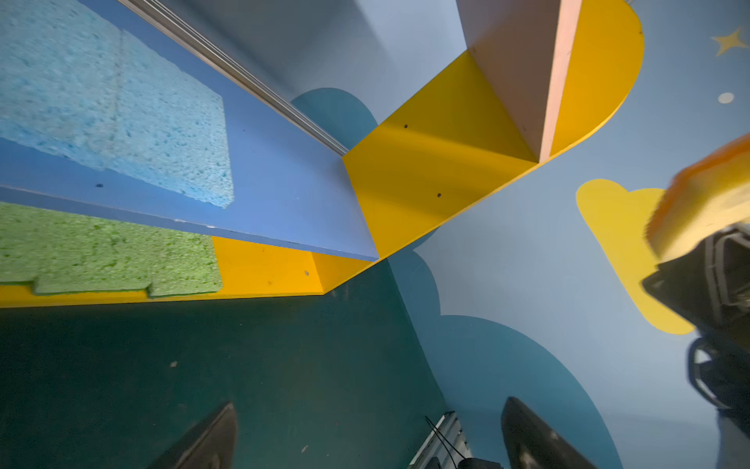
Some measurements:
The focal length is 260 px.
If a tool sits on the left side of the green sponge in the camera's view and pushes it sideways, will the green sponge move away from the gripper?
no
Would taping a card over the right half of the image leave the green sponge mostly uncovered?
yes
